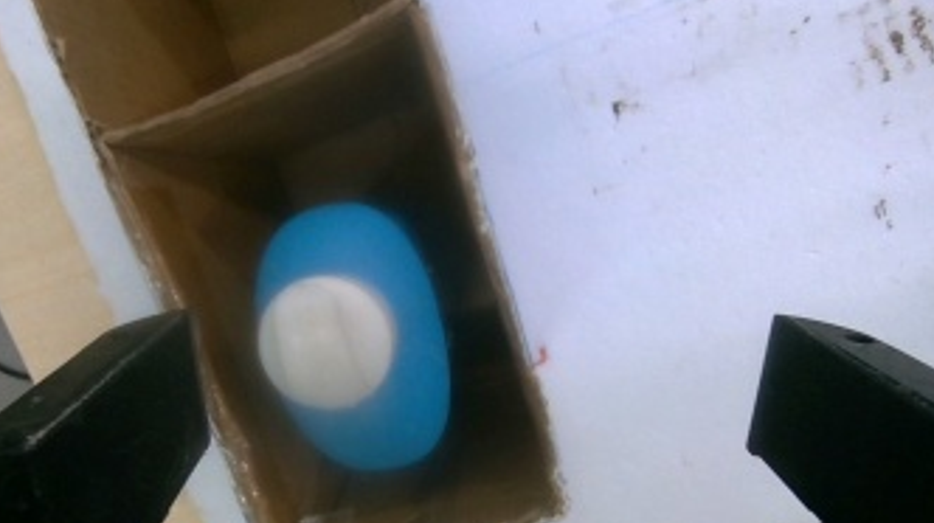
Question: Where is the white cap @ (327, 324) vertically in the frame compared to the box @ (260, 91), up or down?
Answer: down

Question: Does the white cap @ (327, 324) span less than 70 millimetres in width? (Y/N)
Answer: Y

